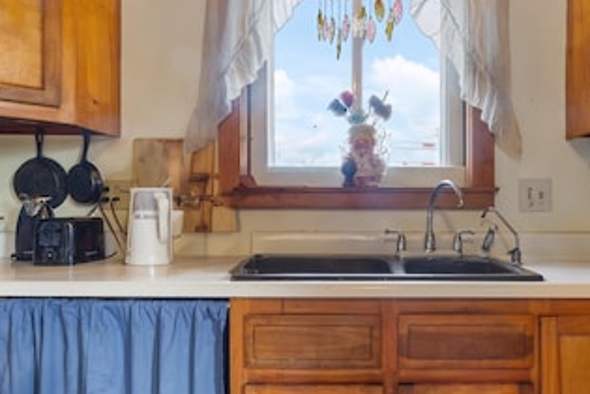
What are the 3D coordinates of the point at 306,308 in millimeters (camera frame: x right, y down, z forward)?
(34, 271, 1269)

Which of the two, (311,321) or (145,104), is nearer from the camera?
(311,321)

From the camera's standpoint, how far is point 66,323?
1.36 m

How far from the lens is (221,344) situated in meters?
1.31

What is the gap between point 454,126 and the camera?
1855mm

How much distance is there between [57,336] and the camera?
136cm

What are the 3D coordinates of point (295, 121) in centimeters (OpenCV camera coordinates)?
(1, -28, 195)

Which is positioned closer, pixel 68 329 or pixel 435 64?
pixel 68 329

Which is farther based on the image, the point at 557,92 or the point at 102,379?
the point at 557,92

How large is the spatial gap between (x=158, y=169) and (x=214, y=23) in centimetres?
54

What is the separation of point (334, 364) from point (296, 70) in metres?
1.11

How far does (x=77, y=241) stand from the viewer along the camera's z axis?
1731mm

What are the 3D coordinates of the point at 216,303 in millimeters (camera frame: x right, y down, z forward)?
(-185, 262, 1320)

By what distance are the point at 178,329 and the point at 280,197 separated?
0.66 m

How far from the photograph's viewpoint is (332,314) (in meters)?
1.26

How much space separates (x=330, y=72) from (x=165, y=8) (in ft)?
2.02

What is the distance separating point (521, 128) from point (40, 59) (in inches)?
60.8

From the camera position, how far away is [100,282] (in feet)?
4.46

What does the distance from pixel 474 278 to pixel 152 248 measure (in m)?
0.96

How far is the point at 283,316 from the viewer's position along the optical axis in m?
1.28

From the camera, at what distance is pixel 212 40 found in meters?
1.84
